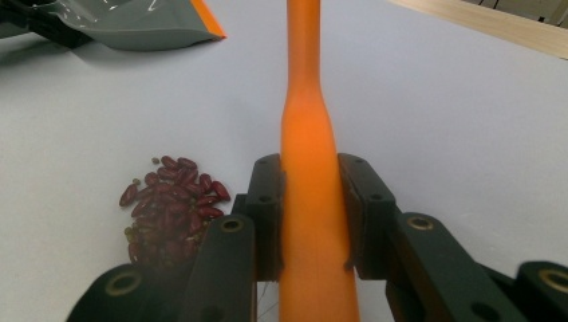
> depth of the dustpan at pixel (135, 20)
about 33.7cm
> the beans at pixel (169, 207) further than 40cm from cam
nope
> How far off is the point at (407, 24) from the dustpan at pixel (135, 20)?
about 30.4cm
> Which has the larger depth value, the point at (98, 184) or the point at (492, 230)?
the point at (98, 184)
> depth from camera for the point at (391, 173)
about 18.7cm
